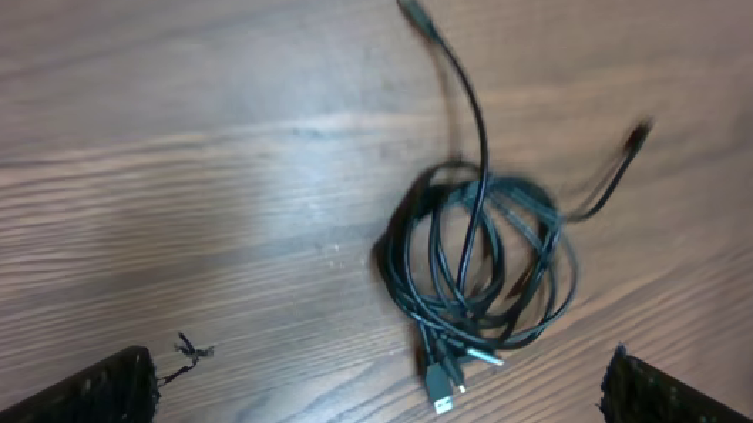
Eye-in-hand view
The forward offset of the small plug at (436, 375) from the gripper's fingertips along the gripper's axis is 15.7 cm.
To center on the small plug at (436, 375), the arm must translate right.
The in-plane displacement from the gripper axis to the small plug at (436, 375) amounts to 3.4 cm right and 16.2 cm down.
